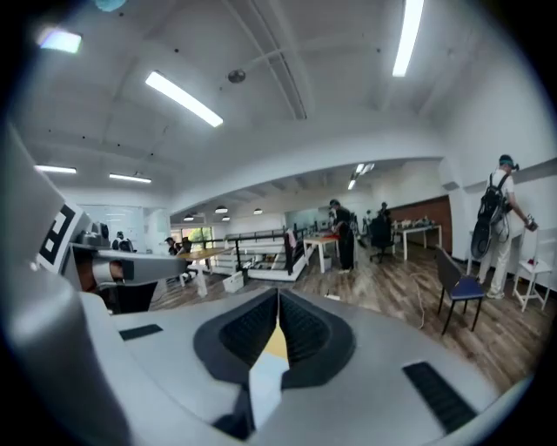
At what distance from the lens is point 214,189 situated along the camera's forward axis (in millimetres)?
3407

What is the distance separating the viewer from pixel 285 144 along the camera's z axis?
2633 millimetres

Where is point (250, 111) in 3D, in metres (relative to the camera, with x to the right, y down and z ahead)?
(-0.640, -2.419, 2.283)

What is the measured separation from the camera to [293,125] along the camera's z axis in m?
2.54

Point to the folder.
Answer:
[266, 380]

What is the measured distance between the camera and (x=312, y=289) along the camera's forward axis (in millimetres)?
2165

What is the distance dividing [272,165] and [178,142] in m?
2.75

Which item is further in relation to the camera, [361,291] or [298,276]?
[298,276]

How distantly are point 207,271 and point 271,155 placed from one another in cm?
384.4

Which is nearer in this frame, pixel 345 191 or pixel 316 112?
pixel 316 112

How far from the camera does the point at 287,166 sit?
2.63 m

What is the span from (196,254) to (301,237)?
3024 mm

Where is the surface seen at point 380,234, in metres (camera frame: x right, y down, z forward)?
(2.826, 0.302, 3.136)

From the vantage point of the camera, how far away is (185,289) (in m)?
2.48

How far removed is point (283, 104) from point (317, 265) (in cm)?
398.0

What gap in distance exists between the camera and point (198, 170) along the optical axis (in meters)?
3.68

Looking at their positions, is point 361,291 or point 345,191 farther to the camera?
point 345,191

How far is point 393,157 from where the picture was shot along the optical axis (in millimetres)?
1857
